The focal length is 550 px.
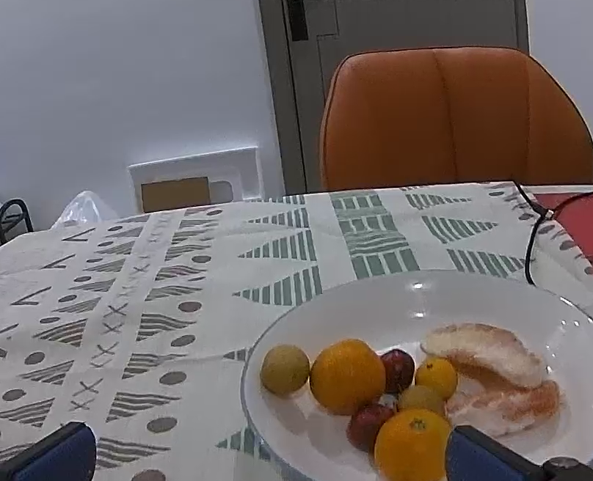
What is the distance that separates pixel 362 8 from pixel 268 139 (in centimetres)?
54.2

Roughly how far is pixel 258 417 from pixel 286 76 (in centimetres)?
162.3

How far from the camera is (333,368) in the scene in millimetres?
275

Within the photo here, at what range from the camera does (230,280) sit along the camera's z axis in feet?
1.524

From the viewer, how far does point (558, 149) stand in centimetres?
82.8

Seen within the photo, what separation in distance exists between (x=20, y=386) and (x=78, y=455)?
0.288 metres

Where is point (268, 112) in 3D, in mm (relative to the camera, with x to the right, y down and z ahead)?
(-88, -428, 1791)

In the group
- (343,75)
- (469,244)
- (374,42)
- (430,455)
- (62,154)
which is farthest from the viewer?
(62,154)

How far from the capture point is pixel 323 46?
5.596ft

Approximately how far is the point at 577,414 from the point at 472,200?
0.374m

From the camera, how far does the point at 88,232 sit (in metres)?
0.649

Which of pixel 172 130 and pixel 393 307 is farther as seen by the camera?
pixel 172 130

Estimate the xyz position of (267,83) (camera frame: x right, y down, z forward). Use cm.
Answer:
(-9.1, -52.1, 175.7)

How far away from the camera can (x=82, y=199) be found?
1758mm

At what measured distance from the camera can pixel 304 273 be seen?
464 millimetres

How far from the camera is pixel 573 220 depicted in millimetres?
526

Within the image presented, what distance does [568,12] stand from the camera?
132.8 cm

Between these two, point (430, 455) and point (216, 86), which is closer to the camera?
point (430, 455)

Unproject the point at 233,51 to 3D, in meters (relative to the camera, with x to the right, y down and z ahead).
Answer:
(-0.201, -0.624, 1.719)

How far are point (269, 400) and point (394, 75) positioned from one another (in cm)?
71.9

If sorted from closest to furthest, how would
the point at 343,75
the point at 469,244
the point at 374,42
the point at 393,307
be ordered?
the point at 393,307 < the point at 469,244 < the point at 343,75 < the point at 374,42

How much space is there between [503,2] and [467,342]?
5.520 feet

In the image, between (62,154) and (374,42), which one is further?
(62,154)
